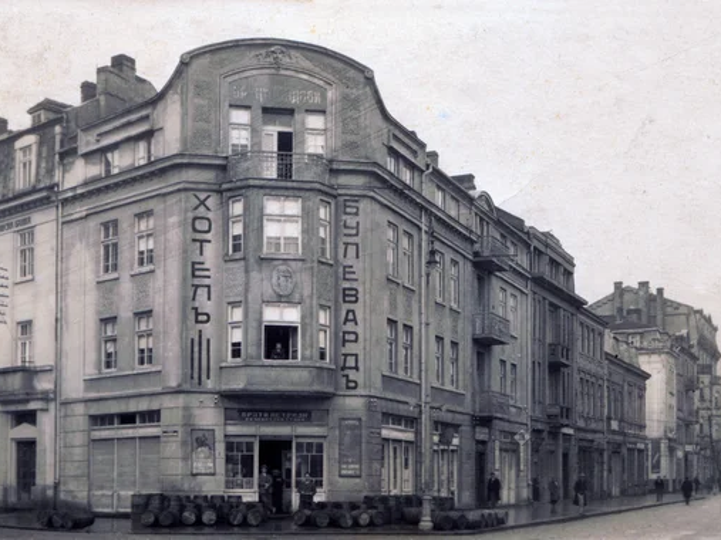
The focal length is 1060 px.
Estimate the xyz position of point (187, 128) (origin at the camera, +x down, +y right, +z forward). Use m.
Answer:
(-4.69, -5.75, 35.01)

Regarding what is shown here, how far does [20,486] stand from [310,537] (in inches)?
632

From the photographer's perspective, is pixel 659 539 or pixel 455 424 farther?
pixel 455 424

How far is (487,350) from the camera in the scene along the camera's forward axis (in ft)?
166

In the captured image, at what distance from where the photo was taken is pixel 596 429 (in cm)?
7207

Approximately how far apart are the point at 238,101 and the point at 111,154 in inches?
229

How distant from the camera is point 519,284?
56638 mm

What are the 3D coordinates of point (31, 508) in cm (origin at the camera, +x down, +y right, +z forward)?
(859, -1185, 3801)

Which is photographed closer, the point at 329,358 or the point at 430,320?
the point at 329,358

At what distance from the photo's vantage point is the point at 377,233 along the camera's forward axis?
37483 millimetres

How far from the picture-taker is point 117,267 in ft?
122

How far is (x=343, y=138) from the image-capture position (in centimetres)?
3615

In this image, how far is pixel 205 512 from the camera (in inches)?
1188

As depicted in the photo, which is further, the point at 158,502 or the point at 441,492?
the point at 441,492

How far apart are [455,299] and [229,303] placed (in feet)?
48.6

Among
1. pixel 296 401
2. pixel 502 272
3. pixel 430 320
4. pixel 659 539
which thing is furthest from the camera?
pixel 502 272

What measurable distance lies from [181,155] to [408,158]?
947 centimetres

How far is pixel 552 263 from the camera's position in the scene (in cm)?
6416

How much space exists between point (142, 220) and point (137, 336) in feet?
13.1

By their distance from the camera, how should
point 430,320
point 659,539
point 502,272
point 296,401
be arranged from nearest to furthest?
point 659,539 → point 296,401 → point 430,320 → point 502,272

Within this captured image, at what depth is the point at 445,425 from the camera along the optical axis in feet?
147

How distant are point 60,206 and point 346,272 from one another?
1127 cm

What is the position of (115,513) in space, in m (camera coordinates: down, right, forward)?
(8.11, -8.13, 35.07)
